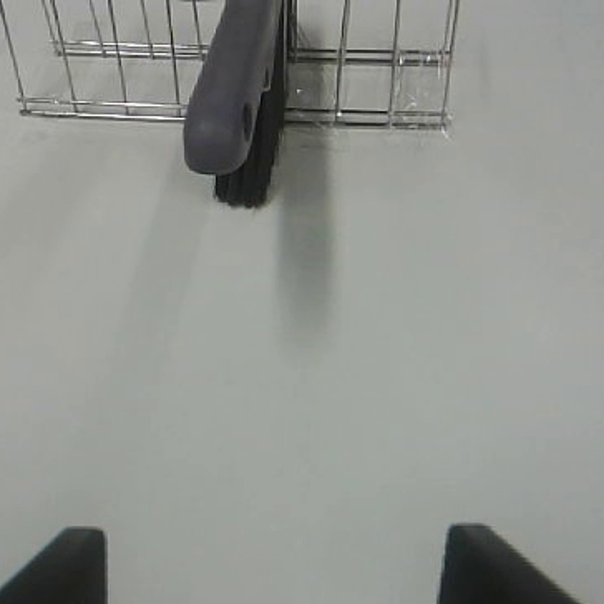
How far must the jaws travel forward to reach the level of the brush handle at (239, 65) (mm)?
292
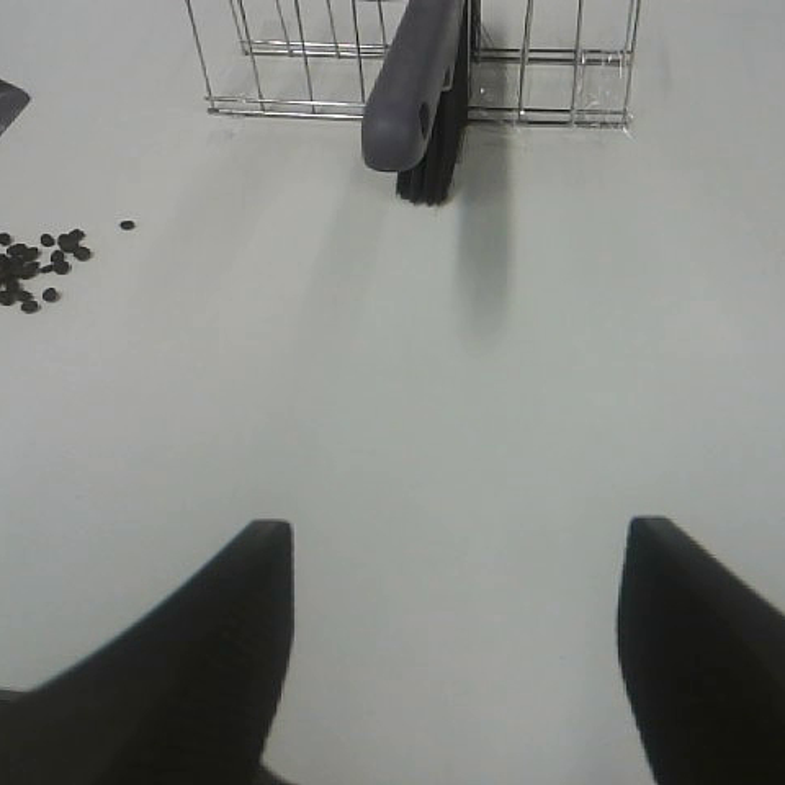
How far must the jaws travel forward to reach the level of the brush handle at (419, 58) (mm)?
297
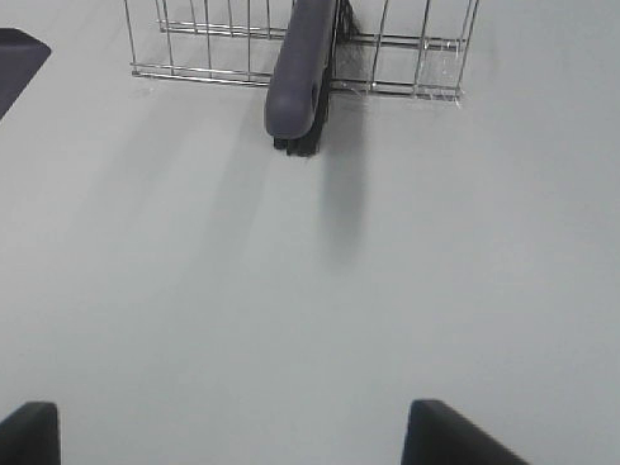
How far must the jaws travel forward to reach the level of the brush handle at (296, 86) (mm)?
257
